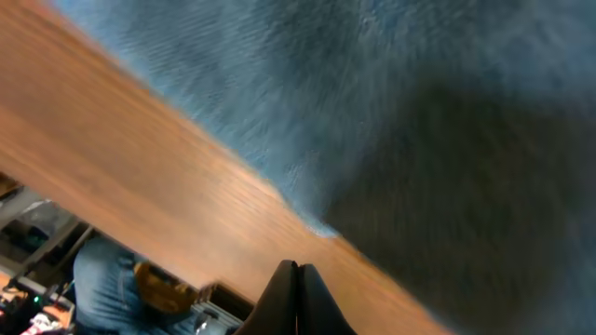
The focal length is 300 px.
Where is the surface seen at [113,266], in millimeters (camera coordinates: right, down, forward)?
(-424, 224, 684)

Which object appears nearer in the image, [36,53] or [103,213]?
[36,53]

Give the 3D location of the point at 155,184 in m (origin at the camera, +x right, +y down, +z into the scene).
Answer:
(-0.096, 0.011, 0.200)

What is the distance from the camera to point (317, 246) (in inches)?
7.61

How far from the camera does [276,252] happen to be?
0.21m

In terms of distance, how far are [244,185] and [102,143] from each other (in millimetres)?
96

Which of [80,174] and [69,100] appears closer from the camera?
[69,100]

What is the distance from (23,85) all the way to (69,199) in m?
0.08

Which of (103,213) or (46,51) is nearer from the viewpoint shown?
(46,51)

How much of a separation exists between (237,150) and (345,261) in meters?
0.10

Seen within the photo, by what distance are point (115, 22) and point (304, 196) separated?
0.12 m

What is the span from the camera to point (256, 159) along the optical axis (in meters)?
0.16

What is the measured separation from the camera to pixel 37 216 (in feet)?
5.05

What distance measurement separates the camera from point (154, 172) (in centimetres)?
19.4

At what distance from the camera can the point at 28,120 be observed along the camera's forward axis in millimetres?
187

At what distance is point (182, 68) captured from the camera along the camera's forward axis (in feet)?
0.44

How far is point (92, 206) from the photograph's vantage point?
216 mm

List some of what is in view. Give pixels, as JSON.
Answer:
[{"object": "denim", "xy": [372, 103]}]
